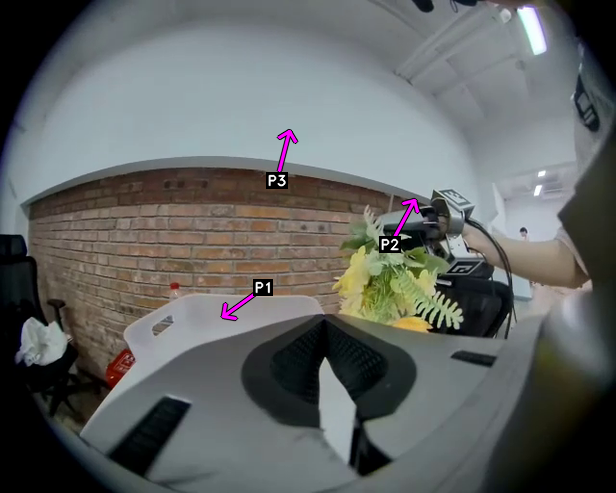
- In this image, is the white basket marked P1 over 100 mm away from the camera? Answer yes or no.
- Yes
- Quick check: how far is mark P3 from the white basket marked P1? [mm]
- 674 mm
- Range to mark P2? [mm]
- 911 mm
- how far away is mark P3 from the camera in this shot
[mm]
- 487 mm
